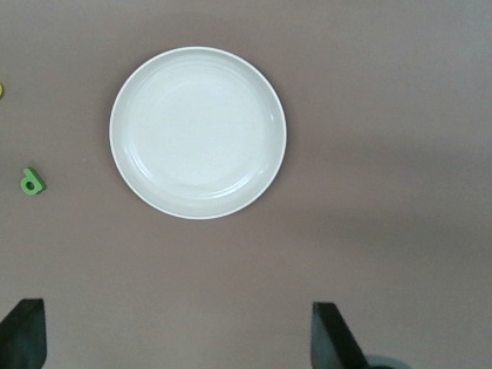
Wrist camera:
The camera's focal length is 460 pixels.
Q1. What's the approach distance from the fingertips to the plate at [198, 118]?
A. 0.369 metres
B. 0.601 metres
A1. A

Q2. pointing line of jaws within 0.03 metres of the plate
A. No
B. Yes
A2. A

